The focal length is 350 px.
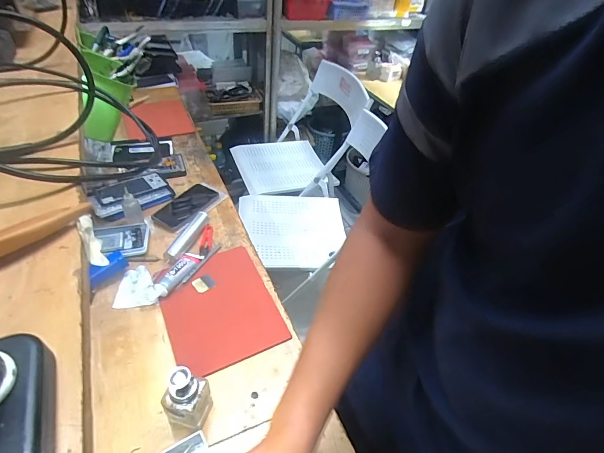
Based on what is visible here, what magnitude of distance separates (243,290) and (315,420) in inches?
15.88

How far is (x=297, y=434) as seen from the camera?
33.4 centimetres

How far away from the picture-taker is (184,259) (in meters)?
0.72

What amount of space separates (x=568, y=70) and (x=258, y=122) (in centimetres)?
151.5

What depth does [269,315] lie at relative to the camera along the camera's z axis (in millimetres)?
681

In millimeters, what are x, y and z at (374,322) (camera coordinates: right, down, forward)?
(79, 105, 379)

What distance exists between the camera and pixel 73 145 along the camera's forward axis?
341mm

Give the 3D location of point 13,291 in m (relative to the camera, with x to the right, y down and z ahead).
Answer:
(-0.184, 0.041, 0.222)

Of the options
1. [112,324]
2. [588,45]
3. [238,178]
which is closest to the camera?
[588,45]

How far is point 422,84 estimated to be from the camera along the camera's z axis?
280 mm

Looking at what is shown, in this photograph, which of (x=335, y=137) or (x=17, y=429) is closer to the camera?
(x=17, y=429)

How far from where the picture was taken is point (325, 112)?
174.2 centimetres

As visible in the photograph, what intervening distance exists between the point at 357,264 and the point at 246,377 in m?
0.33

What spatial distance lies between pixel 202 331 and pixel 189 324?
30 millimetres

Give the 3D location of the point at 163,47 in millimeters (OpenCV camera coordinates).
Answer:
(-516, -664, 1294)

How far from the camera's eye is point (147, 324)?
2.077 feet

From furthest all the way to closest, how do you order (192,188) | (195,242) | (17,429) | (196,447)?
(192,188) > (195,242) > (196,447) > (17,429)

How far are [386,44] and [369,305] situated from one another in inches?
61.96

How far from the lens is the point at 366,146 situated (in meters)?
1.18

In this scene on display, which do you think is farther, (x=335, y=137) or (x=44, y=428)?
(x=335, y=137)

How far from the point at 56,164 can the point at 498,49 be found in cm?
35.7

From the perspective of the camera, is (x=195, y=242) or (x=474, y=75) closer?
(x=474, y=75)

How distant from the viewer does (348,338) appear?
14.65 inches
